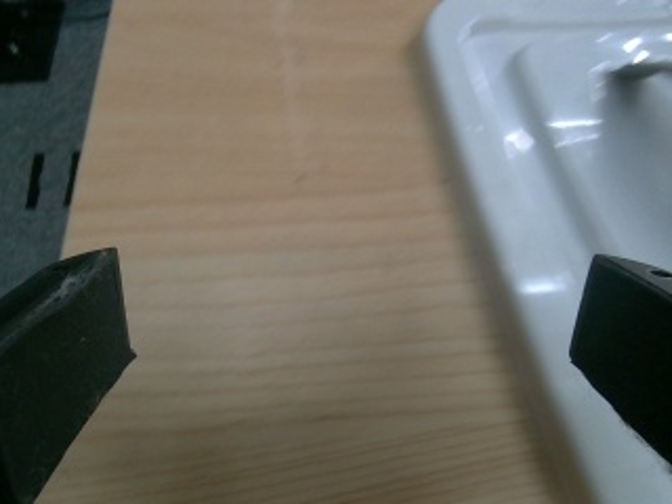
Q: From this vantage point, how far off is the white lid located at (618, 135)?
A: approximately 19.3 centimetres
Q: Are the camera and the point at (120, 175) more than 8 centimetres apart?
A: yep
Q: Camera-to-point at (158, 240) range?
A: approximately 15.3 centimetres
